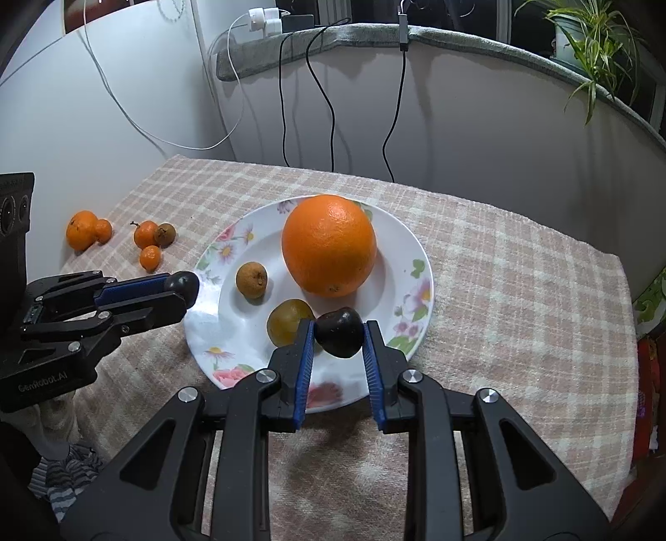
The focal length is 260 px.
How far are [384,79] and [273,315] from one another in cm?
39.7

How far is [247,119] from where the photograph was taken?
51.0 centimetres

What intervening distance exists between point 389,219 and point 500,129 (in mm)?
304

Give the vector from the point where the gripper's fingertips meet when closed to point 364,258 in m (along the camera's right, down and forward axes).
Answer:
(0.016, -0.039, 0.024)

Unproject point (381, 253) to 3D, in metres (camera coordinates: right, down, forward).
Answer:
(0.035, -0.007, 0.194)

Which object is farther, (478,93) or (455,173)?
(455,173)

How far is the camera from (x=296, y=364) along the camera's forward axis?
0.278 ft

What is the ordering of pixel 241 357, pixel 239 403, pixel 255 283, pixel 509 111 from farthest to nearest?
1. pixel 509 111
2. pixel 255 283
3. pixel 241 357
4. pixel 239 403

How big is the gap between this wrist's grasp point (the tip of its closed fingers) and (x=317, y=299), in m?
0.064

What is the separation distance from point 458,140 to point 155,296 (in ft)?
1.488

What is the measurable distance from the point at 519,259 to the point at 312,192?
0.772ft

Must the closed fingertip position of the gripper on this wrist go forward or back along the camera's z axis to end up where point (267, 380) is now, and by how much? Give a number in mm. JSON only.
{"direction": "back", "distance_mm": 55}

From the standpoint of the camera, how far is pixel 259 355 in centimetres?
15.9

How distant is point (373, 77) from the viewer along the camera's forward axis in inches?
13.41

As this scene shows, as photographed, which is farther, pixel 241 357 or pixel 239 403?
pixel 241 357

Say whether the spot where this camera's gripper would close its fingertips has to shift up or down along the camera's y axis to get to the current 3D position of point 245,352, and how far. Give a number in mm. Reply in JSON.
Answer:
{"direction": "down", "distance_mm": 24}

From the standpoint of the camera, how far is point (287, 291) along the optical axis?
0.198m

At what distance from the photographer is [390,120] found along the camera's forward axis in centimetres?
39.2

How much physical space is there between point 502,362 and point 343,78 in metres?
0.461

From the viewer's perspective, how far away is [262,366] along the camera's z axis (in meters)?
0.149

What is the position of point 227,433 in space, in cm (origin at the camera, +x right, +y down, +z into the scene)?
(-2.8, 4.4, 5.1)

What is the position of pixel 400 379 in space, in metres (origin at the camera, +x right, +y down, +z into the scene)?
(0.021, 0.039, 0.077)

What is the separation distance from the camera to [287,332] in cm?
14.9

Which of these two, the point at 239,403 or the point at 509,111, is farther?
the point at 509,111

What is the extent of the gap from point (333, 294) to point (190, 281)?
90 millimetres

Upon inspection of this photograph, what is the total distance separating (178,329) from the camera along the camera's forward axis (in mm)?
184

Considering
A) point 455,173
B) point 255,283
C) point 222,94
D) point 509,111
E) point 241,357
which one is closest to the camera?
point 241,357
